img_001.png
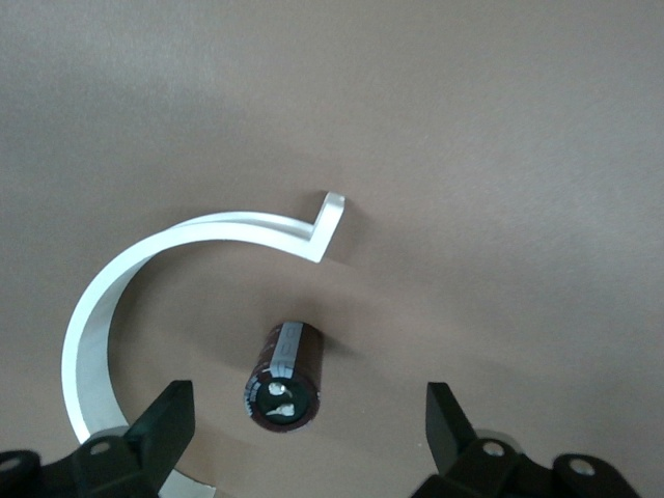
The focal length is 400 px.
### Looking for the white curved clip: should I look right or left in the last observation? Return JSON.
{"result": "left"}

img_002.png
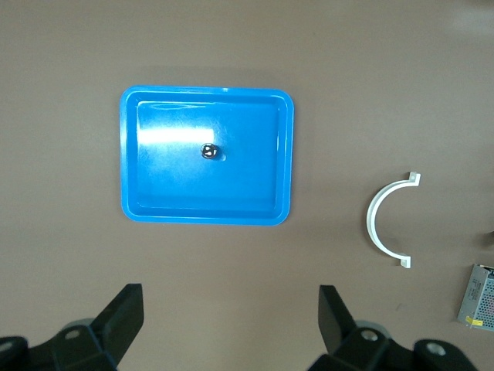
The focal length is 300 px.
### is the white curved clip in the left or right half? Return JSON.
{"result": "right"}

